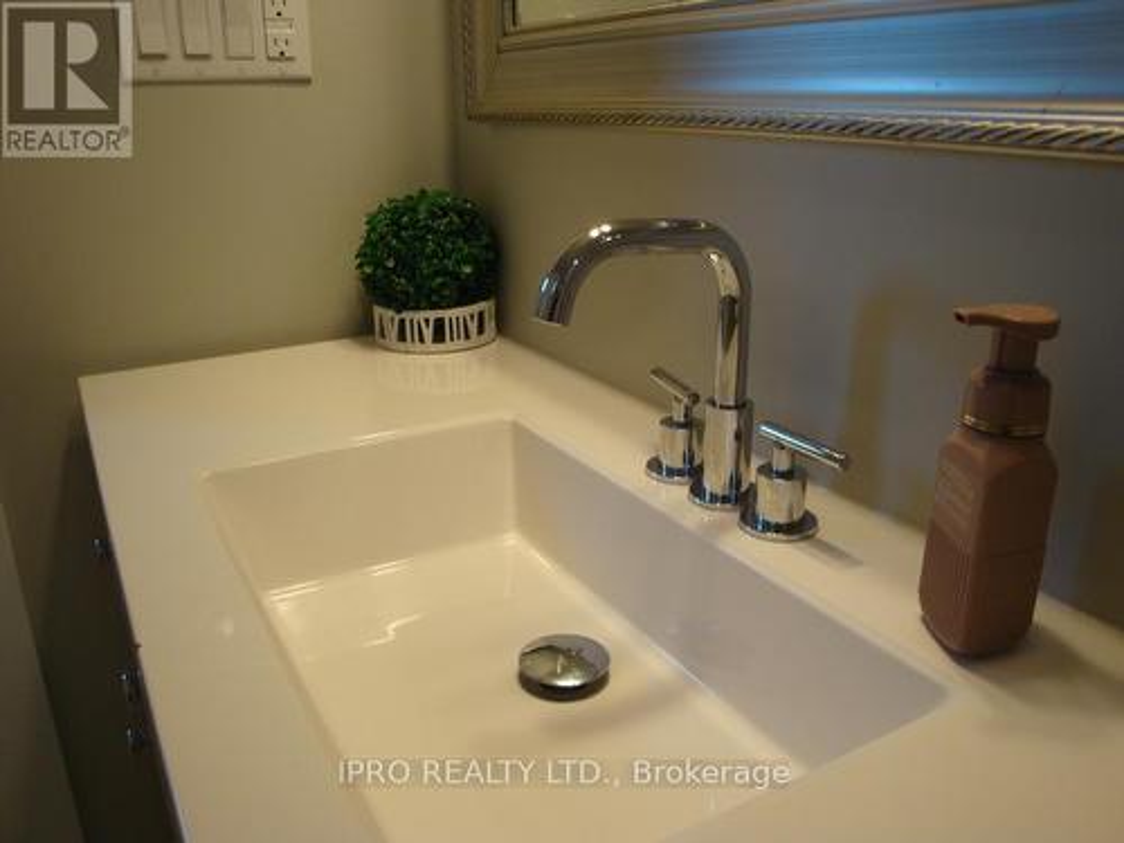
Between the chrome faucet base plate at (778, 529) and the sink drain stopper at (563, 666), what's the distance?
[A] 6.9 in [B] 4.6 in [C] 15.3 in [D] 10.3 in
[A]

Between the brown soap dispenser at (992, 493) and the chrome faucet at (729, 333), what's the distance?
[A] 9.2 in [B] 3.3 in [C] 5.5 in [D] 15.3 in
[A]

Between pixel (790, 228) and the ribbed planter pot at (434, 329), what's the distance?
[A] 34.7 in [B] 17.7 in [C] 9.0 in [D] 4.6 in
[B]

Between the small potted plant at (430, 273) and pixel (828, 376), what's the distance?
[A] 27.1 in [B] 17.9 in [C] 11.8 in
[B]

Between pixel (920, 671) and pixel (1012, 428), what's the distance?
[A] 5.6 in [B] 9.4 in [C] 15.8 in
[A]

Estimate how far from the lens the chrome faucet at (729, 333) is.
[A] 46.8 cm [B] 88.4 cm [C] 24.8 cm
[B]

